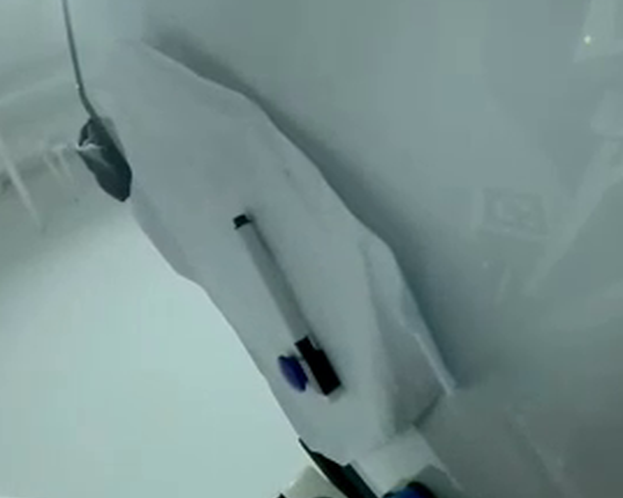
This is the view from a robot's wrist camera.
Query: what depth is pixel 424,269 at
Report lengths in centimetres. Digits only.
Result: 10.6
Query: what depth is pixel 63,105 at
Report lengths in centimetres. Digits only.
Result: 179.5
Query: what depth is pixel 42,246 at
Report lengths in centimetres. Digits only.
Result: 167.7
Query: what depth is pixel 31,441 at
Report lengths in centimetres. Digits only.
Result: 108.9
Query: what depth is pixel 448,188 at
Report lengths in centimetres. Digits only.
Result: 8.9
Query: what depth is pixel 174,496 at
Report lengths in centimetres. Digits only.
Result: 107.4
